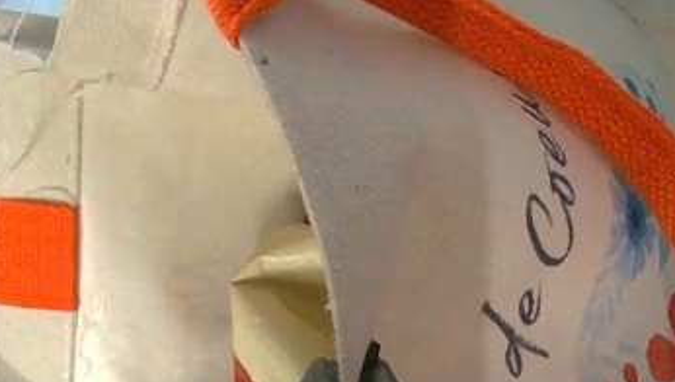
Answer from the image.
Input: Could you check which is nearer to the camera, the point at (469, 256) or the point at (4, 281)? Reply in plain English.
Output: In the depth comparison of the point at (469, 256) and the point at (4, 281), the closer one is the point at (469, 256).
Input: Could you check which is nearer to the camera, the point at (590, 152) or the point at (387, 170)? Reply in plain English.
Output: In the depth comparison of the point at (590, 152) and the point at (387, 170), the closer one is the point at (387, 170).
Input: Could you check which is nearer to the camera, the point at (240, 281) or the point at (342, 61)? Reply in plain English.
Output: In the depth comparison of the point at (240, 281) and the point at (342, 61), the closer one is the point at (342, 61).
